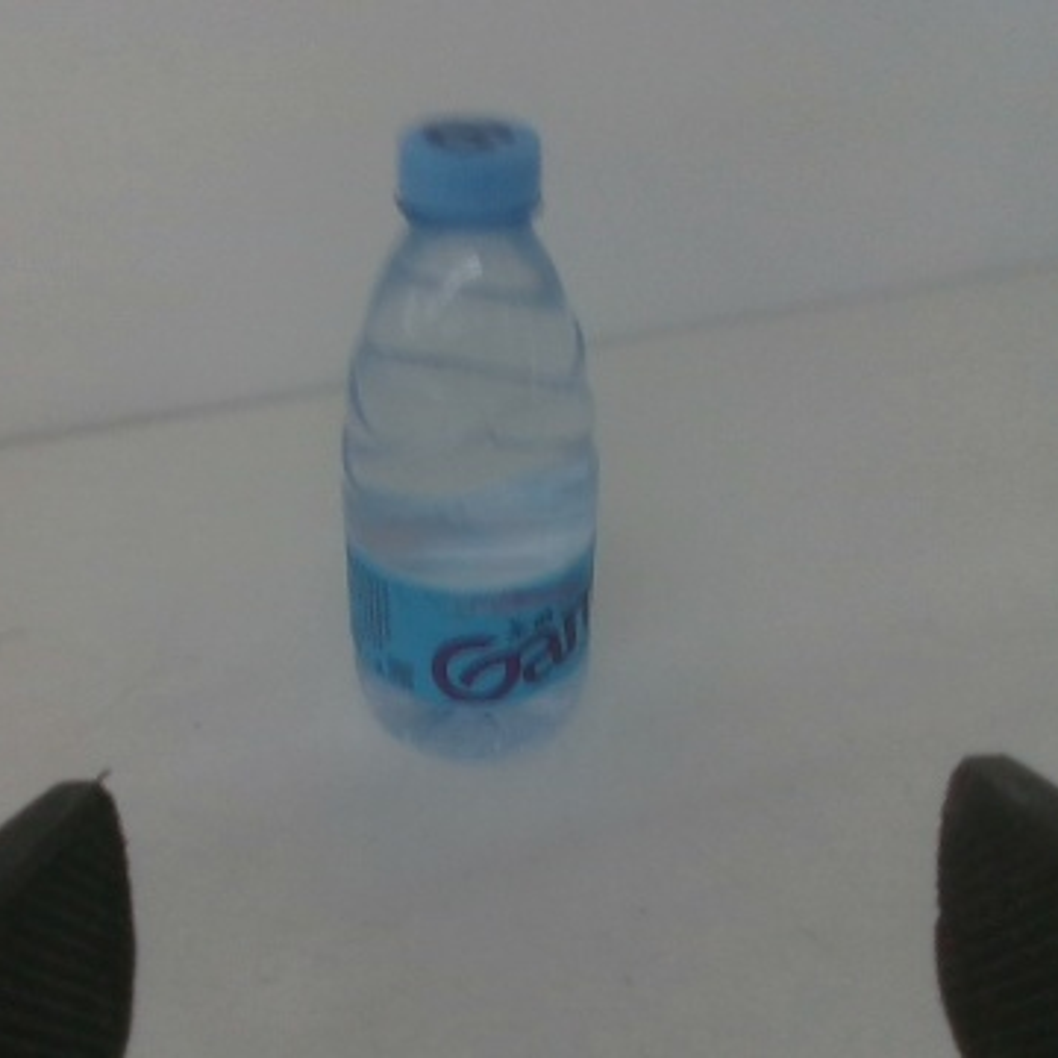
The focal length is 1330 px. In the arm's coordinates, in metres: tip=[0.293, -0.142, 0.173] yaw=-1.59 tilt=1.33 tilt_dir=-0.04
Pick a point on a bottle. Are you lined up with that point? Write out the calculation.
Bottle: pixel (468, 436)
Going straight down, the gripper lands: below the picture
Gap right in the picture ≈ -0.002 m
Gap up in the picture ≈ 0.176 m
Picture right, in the arm's axes = (cos(yaw), sin(yaw)) = (cos(-1.59), sin(-1.59)) = (-0.019, -1.000)
Picture up, in the arm's axes = (-sin(yaw), cos(yaw)) = (1.000, -0.019)
Move = gap right * picture right + gap up * picture up = -0.002 * (-0.019, -1.000) + 0.176 * (1.000, -0.019) = (0.176, -0.001) m
New position = tip + move = (0.293, -0.142) + (0.176, -0.001) = (0.469, -0.143) m
Length of the move = sqrt(0.176^2 + (-0.001)^2) = 0.176 m
Lined up (within 0.02 m)? 0.176 >= 0.02, so no
